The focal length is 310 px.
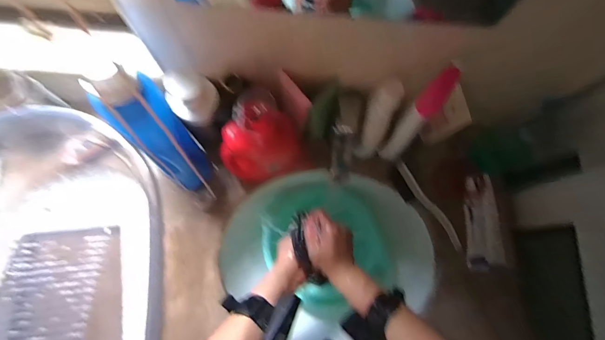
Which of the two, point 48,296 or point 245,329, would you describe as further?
point 48,296

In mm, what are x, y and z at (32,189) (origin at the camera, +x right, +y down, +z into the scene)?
(-496, 36, 591)

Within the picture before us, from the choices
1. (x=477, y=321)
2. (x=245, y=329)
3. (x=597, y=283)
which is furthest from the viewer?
(x=477, y=321)

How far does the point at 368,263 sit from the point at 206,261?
1.215ft

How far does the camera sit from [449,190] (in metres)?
0.65

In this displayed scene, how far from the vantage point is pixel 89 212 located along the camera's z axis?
0.61 metres

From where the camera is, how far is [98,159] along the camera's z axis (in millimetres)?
618

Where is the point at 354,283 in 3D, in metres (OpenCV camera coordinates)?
(0.082, 0.180, 0.492)

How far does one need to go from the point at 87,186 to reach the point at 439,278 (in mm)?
713

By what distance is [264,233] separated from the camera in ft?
2.19

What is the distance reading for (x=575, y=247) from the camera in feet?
1.63

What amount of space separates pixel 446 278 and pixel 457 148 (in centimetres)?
26.7

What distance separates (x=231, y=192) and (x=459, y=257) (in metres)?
0.47

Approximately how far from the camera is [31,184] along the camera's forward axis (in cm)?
59.3

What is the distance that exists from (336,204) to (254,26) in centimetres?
44.0

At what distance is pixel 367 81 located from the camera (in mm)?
516

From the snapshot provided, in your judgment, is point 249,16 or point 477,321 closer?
point 249,16

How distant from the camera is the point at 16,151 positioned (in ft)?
2.05

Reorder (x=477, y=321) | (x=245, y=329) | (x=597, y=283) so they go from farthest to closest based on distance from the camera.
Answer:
(x=477, y=321), (x=597, y=283), (x=245, y=329)

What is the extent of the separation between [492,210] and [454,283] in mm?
165

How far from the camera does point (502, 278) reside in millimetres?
584

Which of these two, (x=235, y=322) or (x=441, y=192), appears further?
(x=441, y=192)

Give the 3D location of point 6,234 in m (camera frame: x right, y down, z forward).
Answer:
(-0.527, 0.115, 0.572)
